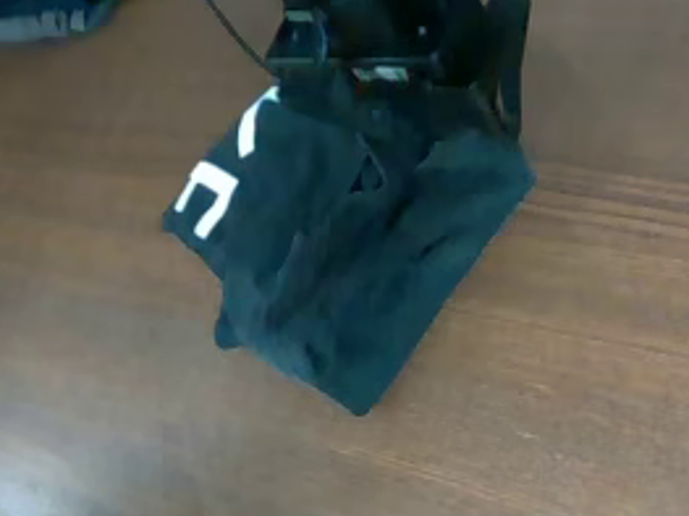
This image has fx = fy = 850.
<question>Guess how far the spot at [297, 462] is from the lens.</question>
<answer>About 53.0 cm.</answer>
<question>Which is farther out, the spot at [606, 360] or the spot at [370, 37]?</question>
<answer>The spot at [606, 360].</answer>
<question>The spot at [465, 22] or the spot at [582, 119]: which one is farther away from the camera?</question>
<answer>The spot at [582, 119].</answer>
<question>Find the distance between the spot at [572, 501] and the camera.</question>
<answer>About 46.1 cm.</answer>
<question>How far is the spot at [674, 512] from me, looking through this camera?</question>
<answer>About 44.0 cm.</answer>
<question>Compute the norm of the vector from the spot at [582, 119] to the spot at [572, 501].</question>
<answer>About 24.0 cm.</answer>
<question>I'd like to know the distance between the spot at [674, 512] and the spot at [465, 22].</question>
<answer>About 27.1 cm.</answer>
